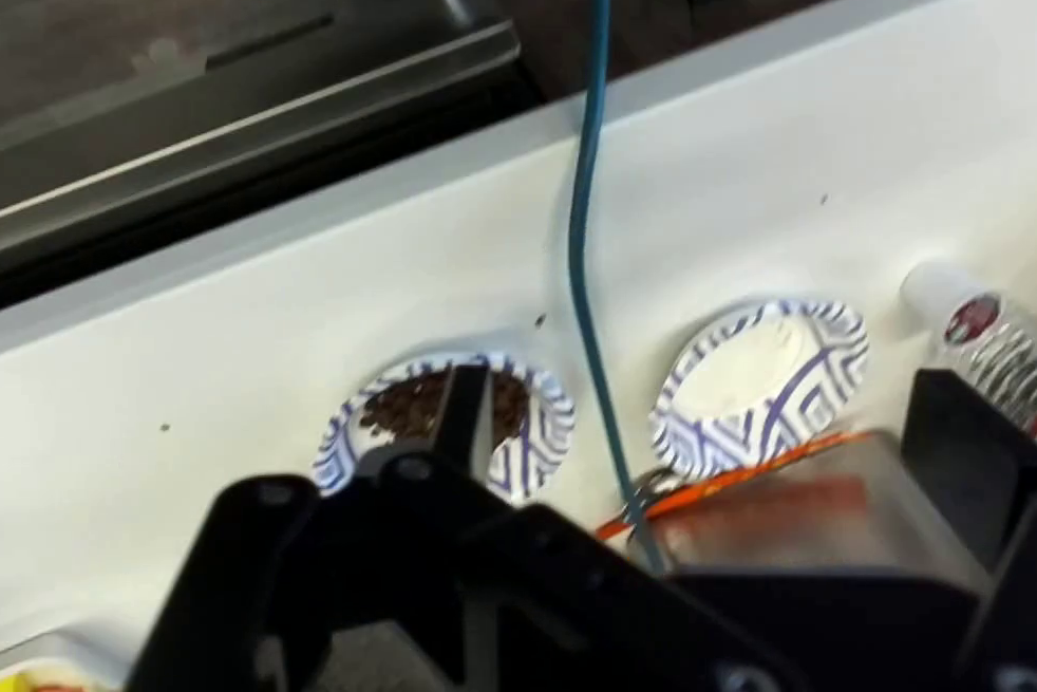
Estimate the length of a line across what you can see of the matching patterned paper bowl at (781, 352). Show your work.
Physical size ≈ 14.6 cm
Opposite edges: (650, 417), (867, 350)
Size in pixels = √((867 − 650)² + (417 − 350)²) = 227 px
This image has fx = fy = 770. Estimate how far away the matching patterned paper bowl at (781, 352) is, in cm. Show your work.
Depth = focal length × physical size ÷ size in pixels = 770 × 14.6 ÷ 227 = 49.5 cm
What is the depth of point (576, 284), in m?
0.401
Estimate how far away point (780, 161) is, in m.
0.415
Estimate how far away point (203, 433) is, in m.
0.421
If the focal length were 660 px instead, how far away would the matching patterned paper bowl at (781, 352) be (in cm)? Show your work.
Depth = focal length × physical size ÷ size in pixels = 660 × 14.6 ÷ 227 = 42.4 cm
